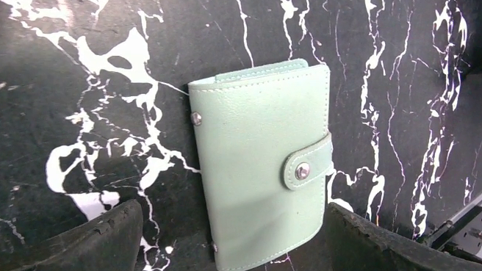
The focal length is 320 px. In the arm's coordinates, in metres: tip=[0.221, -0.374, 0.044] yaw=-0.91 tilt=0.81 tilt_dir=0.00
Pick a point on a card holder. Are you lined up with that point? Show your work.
Card holder: at (259, 106)
Spot straight below the gripper: (218, 200)
Error right in the image ~ 0.018 m
Error up in the image ~ 0.046 m
Image right, in the arm's axes = (cos(yaw), sin(yaw)) = (cos(-0.91), sin(-0.91)) = (0.614, -0.790)
Image up, in the arm's axes = (-sin(yaw), cos(yaw)) = (0.790, 0.614)
Move = error right * image right + error up * image up = 0.018 * (0.614, -0.790) + 0.046 * (0.790, 0.614) = (0.047, 0.014) m
Goal = tip + move = (0.221, -0.374) + (0.047, 0.014) = (0.268, -0.360) m
Distance to move = sqrt(0.047**2 + 0.014**2) = 0.049 m
Lined up (within 0.02 m)? 0.049 >= 0.02, so no
